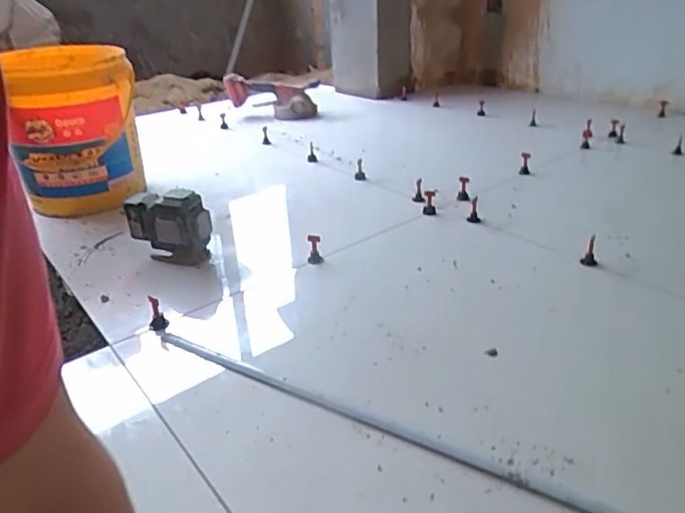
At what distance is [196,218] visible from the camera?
1016mm

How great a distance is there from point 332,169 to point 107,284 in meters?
0.732

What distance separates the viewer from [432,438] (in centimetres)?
64.0

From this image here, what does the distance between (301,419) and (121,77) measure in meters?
0.961

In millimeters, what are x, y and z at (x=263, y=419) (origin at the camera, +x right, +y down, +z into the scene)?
(-99, 205, 679)

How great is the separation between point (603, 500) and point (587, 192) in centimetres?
105.7

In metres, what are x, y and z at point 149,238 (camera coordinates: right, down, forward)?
(-0.383, -0.036, 1.065)

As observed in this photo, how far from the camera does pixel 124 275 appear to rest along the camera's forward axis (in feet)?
3.362

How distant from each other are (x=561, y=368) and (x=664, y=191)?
0.888 m

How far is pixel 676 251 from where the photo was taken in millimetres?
1016

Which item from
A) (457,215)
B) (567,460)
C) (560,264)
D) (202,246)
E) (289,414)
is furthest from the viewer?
(457,215)

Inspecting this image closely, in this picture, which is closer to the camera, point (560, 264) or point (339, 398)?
point (339, 398)

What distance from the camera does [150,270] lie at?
1.025m

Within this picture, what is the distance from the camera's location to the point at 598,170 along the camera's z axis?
1478mm

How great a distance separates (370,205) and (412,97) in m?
0.971

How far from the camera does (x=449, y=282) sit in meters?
0.950

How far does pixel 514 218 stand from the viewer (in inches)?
47.27

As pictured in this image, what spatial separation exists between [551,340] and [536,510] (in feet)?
0.949

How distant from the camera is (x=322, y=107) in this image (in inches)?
88.99

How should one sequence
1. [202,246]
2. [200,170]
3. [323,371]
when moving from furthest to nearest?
[200,170]
[202,246]
[323,371]

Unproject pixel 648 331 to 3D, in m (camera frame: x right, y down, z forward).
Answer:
(0.450, 0.110, 0.780)

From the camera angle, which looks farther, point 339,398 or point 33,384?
point 339,398

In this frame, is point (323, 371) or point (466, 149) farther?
point (466, 149)
